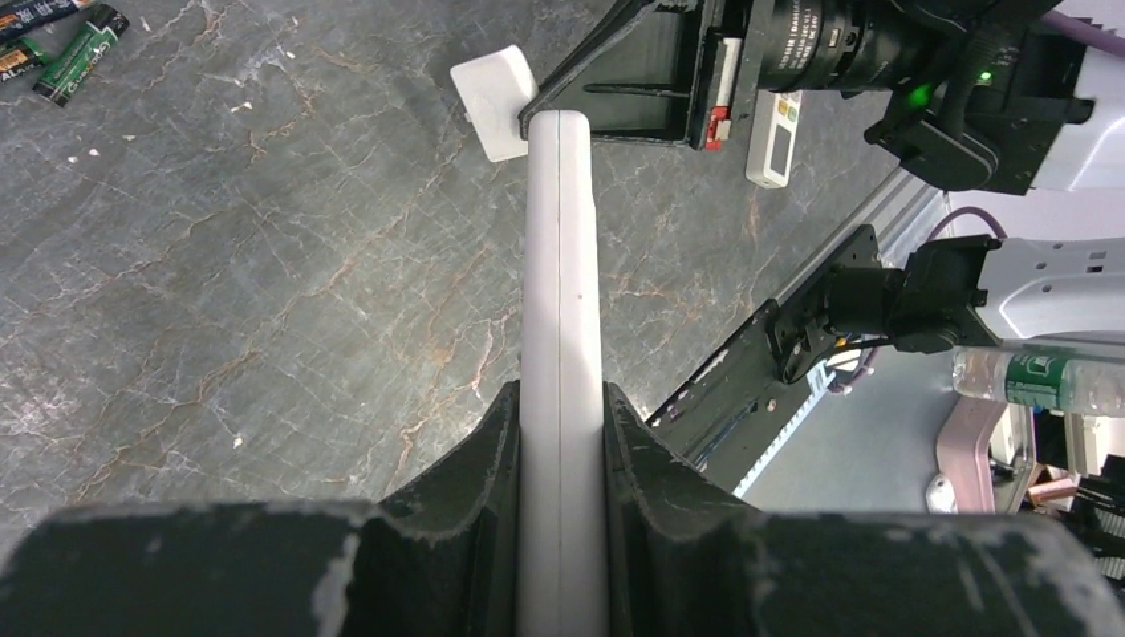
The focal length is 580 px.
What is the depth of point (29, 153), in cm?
21.2
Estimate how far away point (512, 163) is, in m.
0.338
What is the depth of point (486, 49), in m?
0.322
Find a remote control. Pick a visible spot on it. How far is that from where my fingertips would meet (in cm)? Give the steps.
Where the fingertips would meet: at (564, 392), depth ≈ 14.9 cm
Remote control: at (774, 141), depth ≈ 46.0 cm
Ahead = object depth - fingertip depth = 46.0 - 14.9 = 31.1 cm
Right of the fingertips ≈ 16.5 cm
Down from the fingertips ≈ -16.3 cm
Straight-line distance = √(ahead² + right² + down²) = √(31.1² + 16.5² + (-16.3)²) = 38.8 cm
